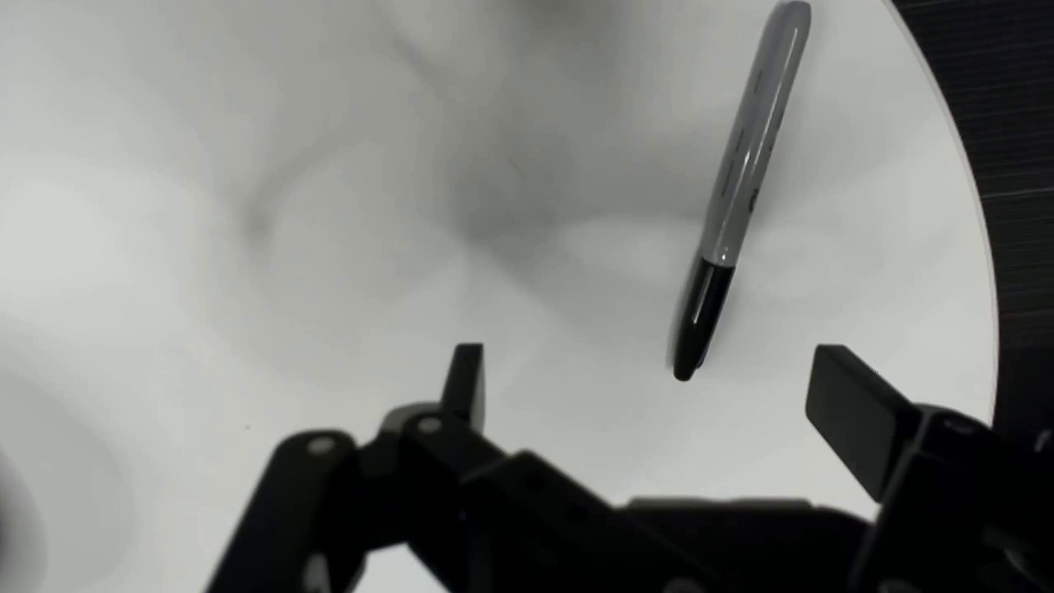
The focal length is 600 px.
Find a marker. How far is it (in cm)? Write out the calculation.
Position in the image: (737, 189)
Endpoints: (715, 182), (757, 195)
Apparent size = √((757 − 715)² + (195 − 182)²) = 44 px
Physical size ≈ 1.6 cm
Distance = focal length × physical size ÷ apparent size = 600 × 1.6 ÷ 44 = 21.8 cm
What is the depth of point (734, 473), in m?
0.27
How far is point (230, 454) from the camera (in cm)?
27.6
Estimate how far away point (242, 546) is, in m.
0.09
